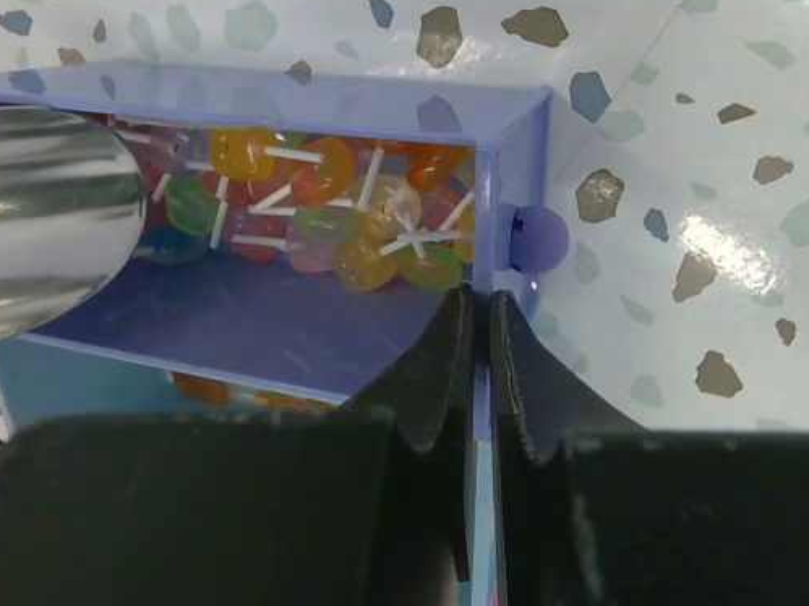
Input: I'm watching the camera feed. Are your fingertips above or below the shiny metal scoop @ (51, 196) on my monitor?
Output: below
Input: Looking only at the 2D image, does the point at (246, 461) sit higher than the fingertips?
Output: no
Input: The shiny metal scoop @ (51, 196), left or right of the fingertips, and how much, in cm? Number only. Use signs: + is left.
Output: 10.6
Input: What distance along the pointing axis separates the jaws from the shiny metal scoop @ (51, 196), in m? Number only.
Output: 0.023
